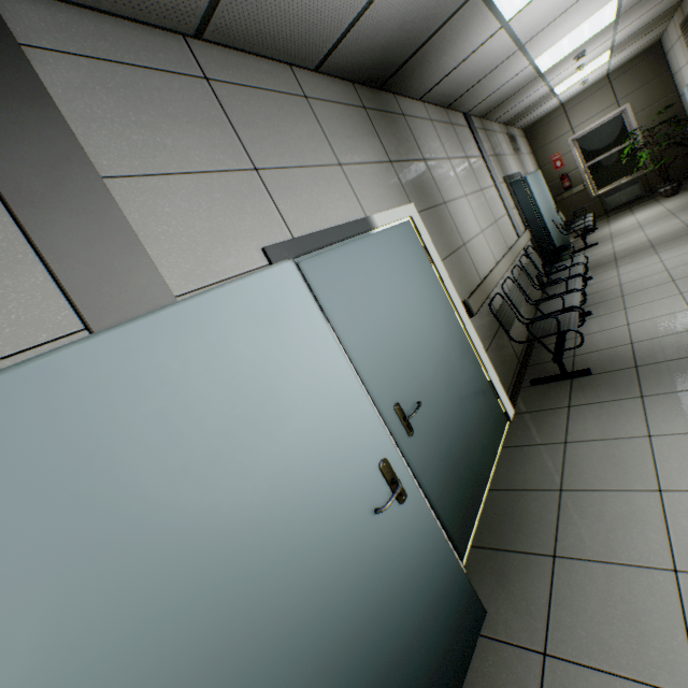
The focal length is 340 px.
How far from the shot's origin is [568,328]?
3.31 metres

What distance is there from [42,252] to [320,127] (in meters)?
1.96

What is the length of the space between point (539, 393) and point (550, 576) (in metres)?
1.95

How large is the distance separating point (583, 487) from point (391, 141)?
3.13 metres

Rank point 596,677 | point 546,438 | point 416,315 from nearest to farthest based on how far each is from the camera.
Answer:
1. point 596,677
2. point 416,315
3. point 546,438

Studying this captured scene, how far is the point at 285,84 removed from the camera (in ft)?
7.27

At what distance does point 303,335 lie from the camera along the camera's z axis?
1.43 meters

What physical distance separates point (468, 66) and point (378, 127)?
1711 mm

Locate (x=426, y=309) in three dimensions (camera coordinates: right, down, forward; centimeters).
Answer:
(64, -27, 268)

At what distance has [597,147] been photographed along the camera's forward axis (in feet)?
30.5

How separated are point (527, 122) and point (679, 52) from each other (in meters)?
2.85

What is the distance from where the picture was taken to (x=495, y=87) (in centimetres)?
494

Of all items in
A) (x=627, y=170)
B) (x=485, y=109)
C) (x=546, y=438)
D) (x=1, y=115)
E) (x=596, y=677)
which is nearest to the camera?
(x=1, y=115)

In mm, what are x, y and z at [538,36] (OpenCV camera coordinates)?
(2249, -3569, 3986)

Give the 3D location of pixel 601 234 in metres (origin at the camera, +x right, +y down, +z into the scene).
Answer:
(6.12, -2.59, 8.17)

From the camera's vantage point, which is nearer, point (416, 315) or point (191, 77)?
point (191, 77)

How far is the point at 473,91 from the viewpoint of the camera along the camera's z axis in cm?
464

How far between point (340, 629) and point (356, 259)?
6.04 feet

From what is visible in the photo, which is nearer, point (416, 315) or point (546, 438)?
point (416, 315)

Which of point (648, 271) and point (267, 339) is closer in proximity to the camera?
point (267, 339)

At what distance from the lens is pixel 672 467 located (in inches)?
79.7

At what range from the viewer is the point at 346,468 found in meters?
1.42

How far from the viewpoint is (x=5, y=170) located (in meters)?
1.02
